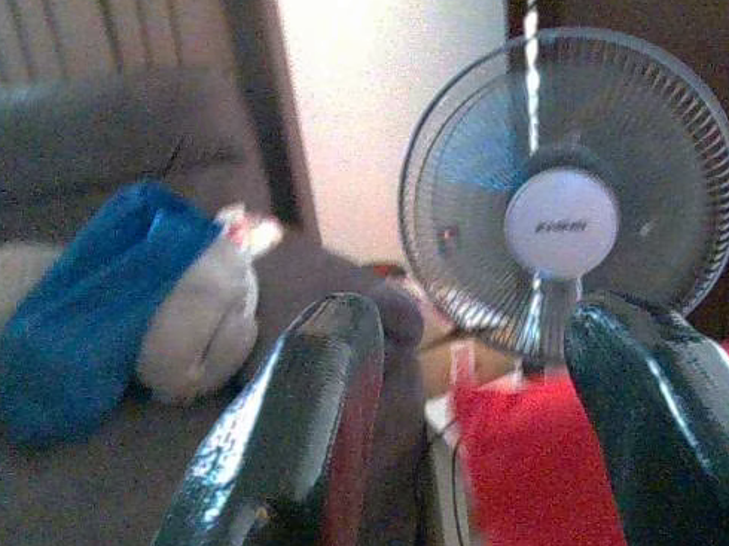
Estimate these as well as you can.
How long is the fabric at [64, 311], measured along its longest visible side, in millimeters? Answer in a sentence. Taking its longest dimension, the fabric at [64, 311] measures about 420 millimeters.
